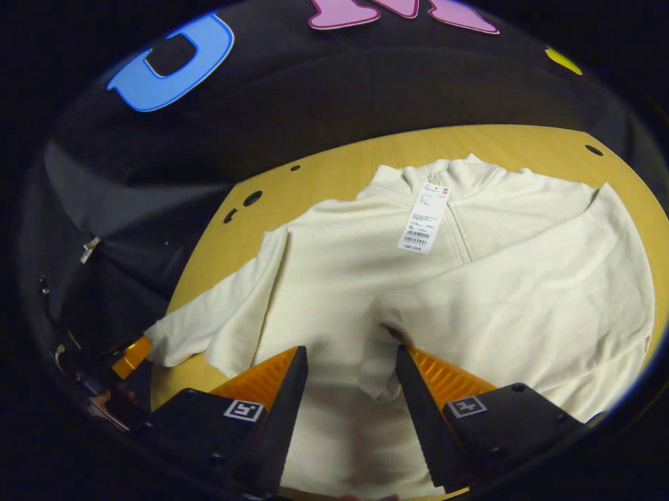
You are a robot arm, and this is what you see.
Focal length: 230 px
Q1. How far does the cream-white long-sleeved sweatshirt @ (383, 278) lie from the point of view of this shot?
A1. 23 cm

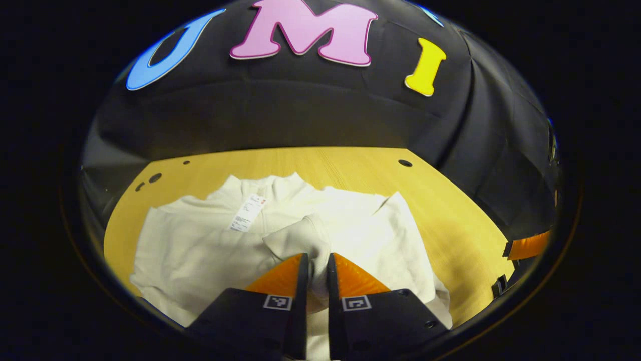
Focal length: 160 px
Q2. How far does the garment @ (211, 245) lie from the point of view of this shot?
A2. 17 cm

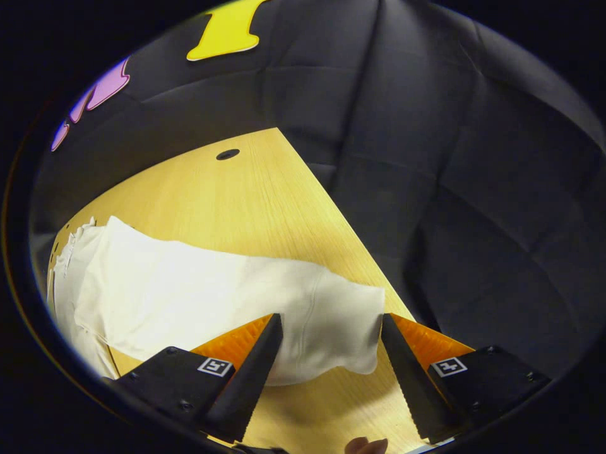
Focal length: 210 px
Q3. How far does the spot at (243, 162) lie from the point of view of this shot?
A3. 38 cm

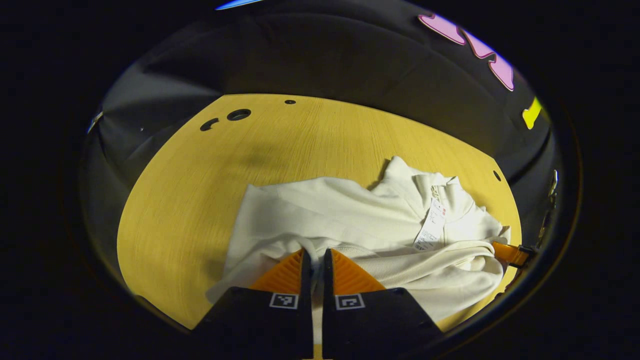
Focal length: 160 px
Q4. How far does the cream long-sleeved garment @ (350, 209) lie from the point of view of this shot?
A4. 17 cm

